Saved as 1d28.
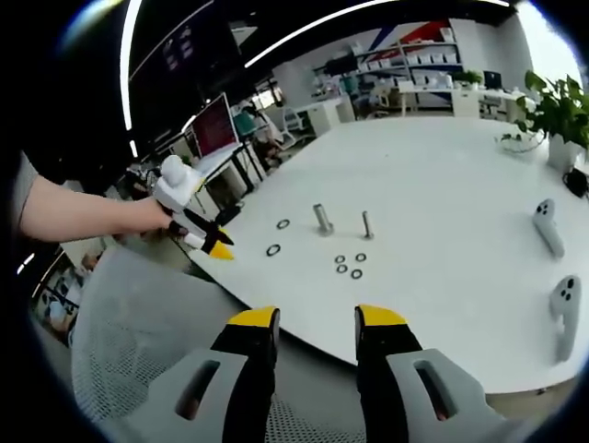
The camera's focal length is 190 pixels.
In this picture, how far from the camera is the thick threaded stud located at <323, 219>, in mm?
387 mm
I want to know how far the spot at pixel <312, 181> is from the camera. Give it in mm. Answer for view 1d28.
624 mm
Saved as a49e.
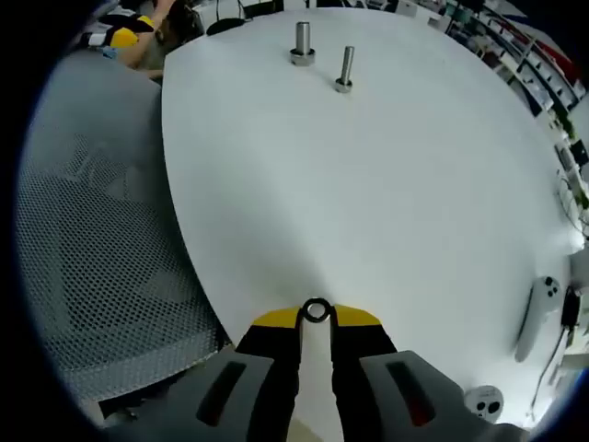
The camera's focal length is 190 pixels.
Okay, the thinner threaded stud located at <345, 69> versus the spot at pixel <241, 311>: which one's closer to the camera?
the spot at pixel <241, 311>
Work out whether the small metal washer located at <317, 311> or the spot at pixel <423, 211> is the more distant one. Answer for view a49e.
the spot at pixel <423, 211>
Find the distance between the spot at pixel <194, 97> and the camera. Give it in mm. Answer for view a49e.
199 mm
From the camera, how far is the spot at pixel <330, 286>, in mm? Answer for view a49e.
136 mm
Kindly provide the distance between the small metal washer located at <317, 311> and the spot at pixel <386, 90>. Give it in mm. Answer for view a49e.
266 mm
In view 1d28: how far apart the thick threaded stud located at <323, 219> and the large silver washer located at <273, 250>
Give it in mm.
132 mm
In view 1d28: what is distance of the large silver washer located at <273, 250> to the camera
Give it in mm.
425 mm
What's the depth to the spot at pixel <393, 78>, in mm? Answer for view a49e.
211 mm
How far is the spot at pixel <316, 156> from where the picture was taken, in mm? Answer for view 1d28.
799 mm
